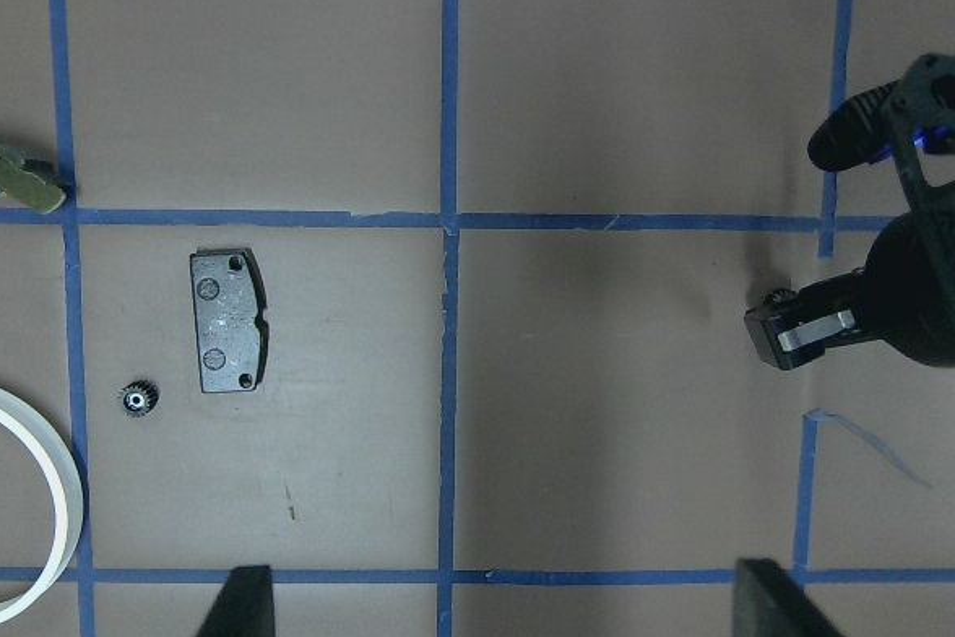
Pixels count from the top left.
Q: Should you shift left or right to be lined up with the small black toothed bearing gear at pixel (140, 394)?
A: left
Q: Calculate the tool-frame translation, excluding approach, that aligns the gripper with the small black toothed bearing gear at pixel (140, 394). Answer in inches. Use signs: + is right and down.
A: -8.1, 1.3
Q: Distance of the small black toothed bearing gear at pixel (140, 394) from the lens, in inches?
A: 18.9
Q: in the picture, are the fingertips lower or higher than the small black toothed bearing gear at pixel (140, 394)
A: lower
